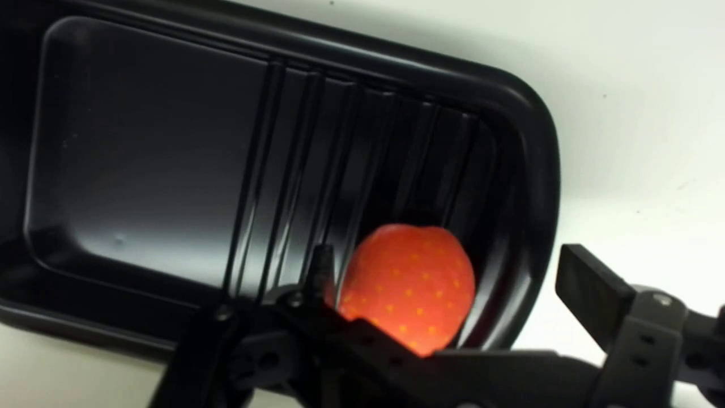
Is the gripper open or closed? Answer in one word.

Open

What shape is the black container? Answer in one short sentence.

It is a rectangle with rounded corners.

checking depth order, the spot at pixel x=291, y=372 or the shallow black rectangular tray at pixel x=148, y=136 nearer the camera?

The spot at pixel x=291, y=372.

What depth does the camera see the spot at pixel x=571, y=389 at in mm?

85 mm.

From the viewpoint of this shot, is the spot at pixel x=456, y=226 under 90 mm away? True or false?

False.

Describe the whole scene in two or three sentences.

A black tray with raised ridges at one end sits on a white surface. A red object with small yellow dots, resembling a strawberry, is at the ridged end of the tray. Dark gripper fingers reach in from the bottom and right of the view.

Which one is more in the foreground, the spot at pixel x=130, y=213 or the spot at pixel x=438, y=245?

The spot at pixel x=438, y=245.

